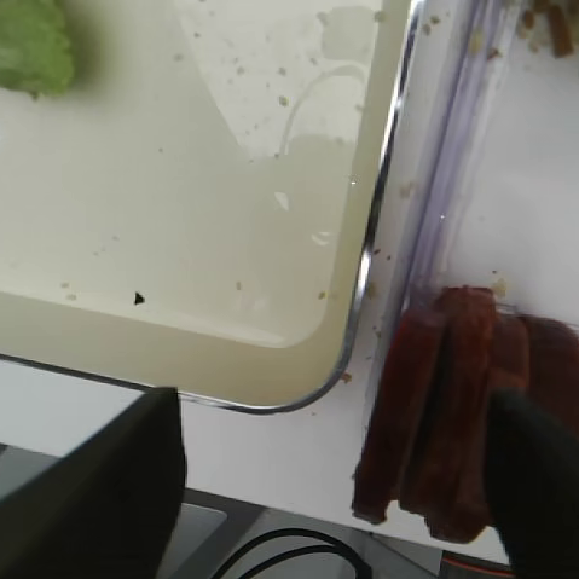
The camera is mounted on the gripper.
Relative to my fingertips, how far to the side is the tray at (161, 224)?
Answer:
5.6 centimeters to the left.
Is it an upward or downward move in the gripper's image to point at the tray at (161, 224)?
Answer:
Up.
